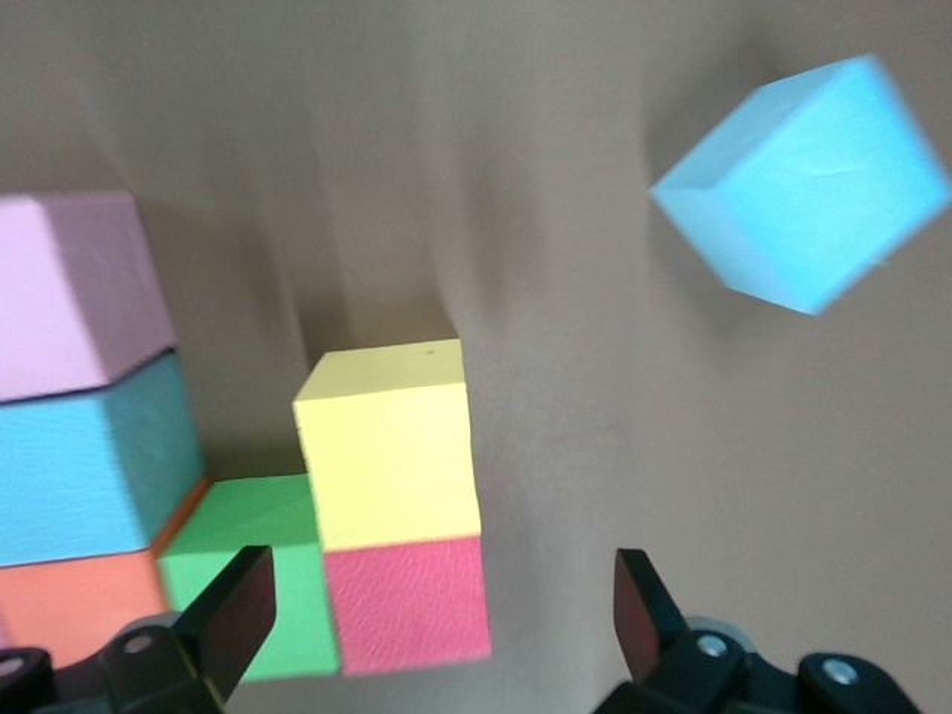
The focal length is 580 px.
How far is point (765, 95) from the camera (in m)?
0.221
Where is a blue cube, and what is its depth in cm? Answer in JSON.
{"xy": [89, 463], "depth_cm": 19.8}
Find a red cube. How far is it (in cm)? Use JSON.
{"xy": [405, 603], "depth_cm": 21.7}
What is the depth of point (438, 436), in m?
0.201
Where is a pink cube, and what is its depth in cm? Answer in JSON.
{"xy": [67, 290], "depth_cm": 18.4}
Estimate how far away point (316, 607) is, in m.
0.224
